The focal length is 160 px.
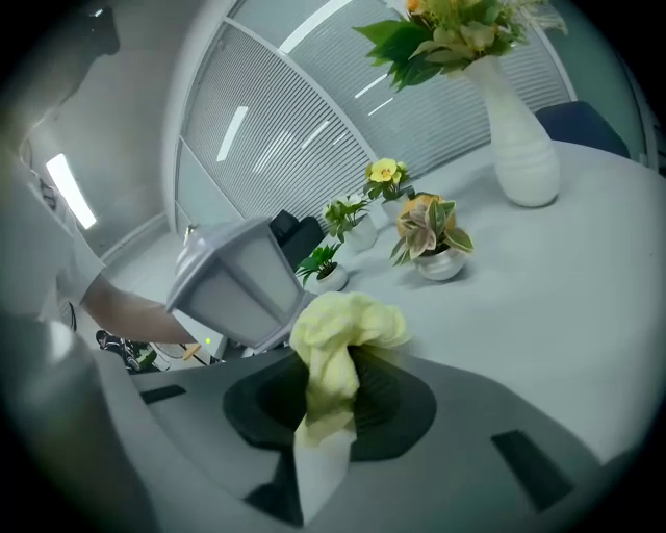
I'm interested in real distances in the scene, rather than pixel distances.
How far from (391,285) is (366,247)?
0.170m

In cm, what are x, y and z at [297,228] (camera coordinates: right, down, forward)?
(-21.4, -23.0, 95.0)

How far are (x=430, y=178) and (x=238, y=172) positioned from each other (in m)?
1.212

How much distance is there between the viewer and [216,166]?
0.993 meters

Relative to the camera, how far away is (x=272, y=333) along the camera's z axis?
3.27 inches

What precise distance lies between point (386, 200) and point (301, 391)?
0.389 meters

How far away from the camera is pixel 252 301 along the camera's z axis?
7.2 cm

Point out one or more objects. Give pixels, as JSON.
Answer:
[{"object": "white vase", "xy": [520, 145]}]

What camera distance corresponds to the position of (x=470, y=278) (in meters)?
0.141

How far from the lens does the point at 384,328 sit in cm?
9.9

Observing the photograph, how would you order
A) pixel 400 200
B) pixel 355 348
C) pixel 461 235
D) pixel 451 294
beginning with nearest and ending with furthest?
pixel 355 348, pixel 461 235, pixel 451 294, pixel 400 200

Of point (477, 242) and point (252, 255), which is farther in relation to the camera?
point (477, 242)

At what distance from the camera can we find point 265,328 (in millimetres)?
80

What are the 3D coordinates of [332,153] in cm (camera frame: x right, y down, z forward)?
(0.5, -56.7, 69.8)

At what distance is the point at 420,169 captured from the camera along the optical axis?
0.599 m

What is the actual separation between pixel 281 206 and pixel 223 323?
1088 mm

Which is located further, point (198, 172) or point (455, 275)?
point (198, 172)

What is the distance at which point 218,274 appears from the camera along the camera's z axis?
60 mm
